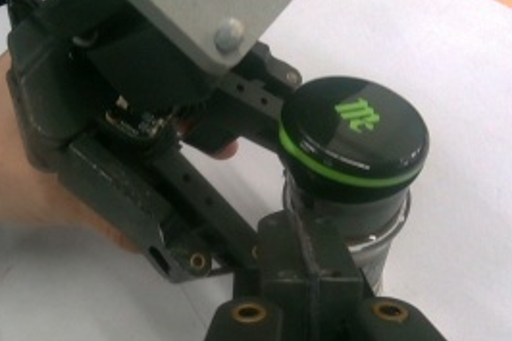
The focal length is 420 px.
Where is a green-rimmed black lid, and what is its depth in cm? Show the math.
Pixel: (353, 131)
Edges: (281, 139), (426, 139)
Size in pixels = 426 - 281 = 145 px
Real size ≈ 3.7 cm
Depth = focal length * real size / size in pixels = 420 * 3.7 / 145 = 10.7 cm
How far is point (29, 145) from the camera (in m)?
0.121
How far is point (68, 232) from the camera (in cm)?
24.0
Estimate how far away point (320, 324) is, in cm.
7.8
